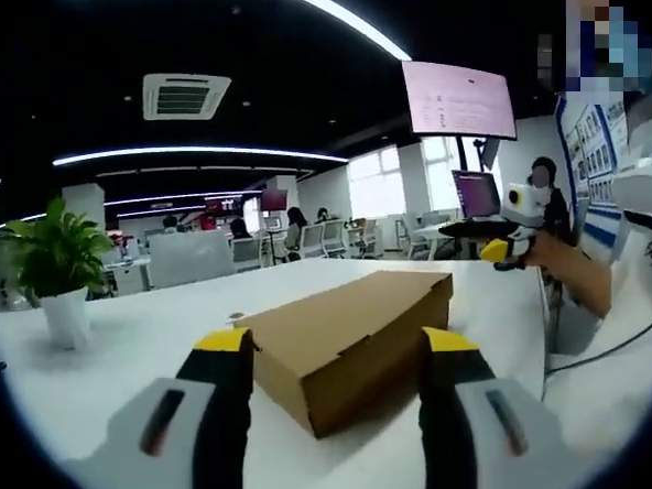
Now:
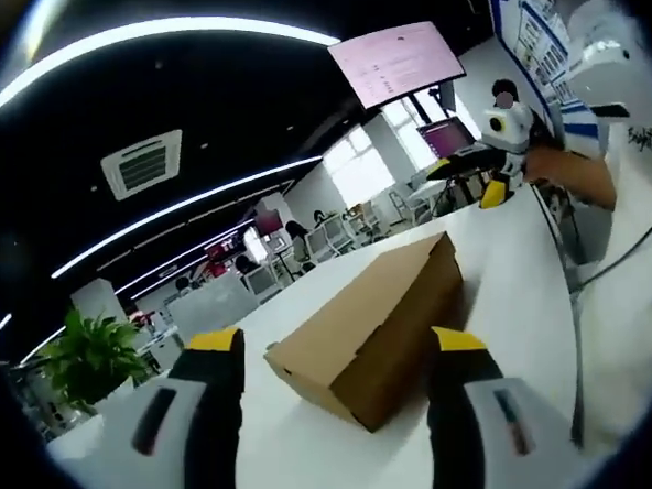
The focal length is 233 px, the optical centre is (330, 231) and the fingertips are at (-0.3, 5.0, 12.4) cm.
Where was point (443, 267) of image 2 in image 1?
[437, 305]
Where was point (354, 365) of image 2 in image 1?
[333, 365]
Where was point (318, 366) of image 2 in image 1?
[296, 353]
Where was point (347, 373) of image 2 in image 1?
[323, 371]
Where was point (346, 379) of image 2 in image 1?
[320, 376]
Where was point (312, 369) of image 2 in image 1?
[288, 354]
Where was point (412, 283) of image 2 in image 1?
[409, 308]
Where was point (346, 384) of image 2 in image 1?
[317, 382]
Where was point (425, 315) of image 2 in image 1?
[407, 344]
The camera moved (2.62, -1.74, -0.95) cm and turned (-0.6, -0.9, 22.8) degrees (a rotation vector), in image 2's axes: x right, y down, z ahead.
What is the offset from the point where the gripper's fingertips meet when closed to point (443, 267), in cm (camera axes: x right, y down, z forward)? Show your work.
Same point in image 1: (437, 305)
Lens distortion: too large to triangulate
Estimated depth ≈ 31.7 cm
Right of the camera ≈ 16.9 cm
Down from the camera ≈ 5.4 cm
From the fingertips = (right, down, depth) - fingertips = (16.9, 5.4, 31.7) - (-0.3, 5.0, 12.4) = (17.2, 0.4, 19.3) cm
Between the fingers? no
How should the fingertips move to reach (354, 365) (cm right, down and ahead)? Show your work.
Same point in image 1: (333, 365)
Lens distortion: too large to triangulate
Estimated depth ≈ 17.8 cm
Right of the camera ≈ 2.0 cm
Down from the camera ≈ 11.7 cm
From the fingertips = (right, down, depth) - fingertips = (2.0, 11.7, 17.8) - (-0.3, 5.0, 12.4) = (2.3, 6.7, 5.4) cm
Between the fingers? no
